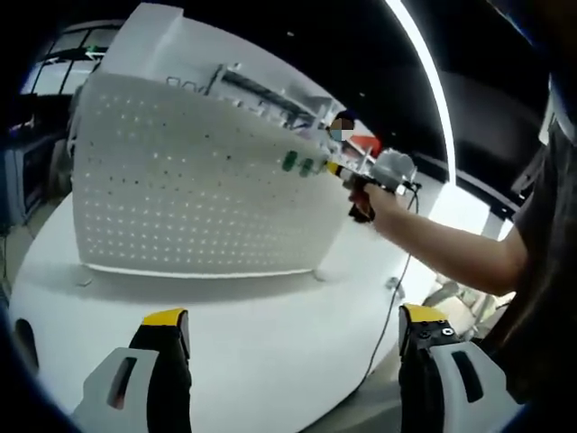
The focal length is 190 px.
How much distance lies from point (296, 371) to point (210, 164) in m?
0.408

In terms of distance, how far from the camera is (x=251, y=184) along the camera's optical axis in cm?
37.0

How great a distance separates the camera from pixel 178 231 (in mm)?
326

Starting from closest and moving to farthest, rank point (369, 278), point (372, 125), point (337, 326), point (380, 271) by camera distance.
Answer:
point (337, 326)
point (369, 278)
point (380, 271)
point (372, 125)

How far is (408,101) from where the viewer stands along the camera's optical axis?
229.1 centimetres

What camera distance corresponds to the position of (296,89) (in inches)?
104.29

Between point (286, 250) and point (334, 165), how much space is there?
26.4cm

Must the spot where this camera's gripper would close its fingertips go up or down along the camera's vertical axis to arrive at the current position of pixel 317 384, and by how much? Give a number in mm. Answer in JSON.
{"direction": "down", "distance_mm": 254}

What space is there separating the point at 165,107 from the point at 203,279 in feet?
1.209

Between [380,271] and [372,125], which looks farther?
[372,125]

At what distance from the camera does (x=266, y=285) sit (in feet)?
1.610

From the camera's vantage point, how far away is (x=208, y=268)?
1.345 feet

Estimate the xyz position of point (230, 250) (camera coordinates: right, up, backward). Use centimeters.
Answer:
(-14.1, -6.8, -42.1)

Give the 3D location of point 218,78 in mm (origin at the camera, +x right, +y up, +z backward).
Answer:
(-786, 1533, -1529)

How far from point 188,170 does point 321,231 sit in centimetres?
41.1

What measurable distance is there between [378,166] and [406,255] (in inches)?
64.59

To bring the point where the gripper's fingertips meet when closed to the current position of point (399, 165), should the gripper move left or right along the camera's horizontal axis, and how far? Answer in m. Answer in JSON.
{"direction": "right", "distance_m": 0.194}

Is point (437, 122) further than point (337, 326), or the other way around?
point (437, 122)

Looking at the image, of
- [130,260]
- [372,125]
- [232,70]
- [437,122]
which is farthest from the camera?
[372,125]

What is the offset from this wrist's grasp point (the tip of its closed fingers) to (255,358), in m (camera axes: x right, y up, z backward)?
(-0.062, -0.197, -0.151)

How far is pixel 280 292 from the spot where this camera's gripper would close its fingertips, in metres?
0.393

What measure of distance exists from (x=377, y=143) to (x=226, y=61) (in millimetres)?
3949

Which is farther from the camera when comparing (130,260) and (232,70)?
(232,70)

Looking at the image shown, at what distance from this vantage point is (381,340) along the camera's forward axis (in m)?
0.425

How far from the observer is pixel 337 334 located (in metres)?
0.410

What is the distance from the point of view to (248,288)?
17.72 inches

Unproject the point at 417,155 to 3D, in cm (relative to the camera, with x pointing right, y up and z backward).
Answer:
(335.8, 172.8, -408.1)
